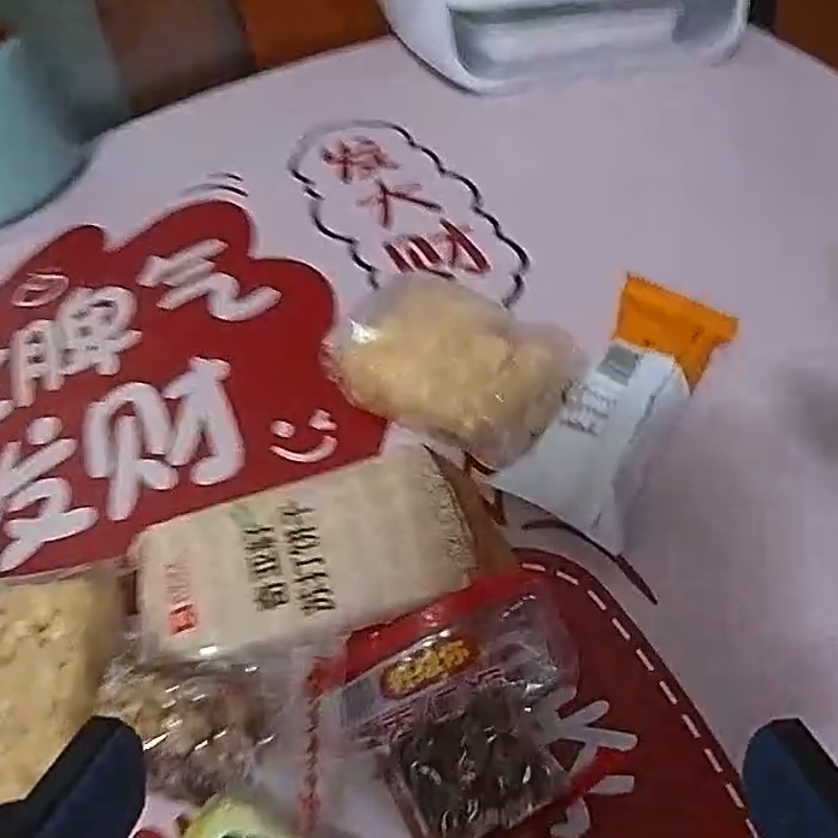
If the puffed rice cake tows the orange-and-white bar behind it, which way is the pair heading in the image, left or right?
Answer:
left
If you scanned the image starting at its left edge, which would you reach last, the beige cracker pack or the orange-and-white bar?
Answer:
the orange-and-white bar
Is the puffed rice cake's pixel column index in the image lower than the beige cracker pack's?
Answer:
no
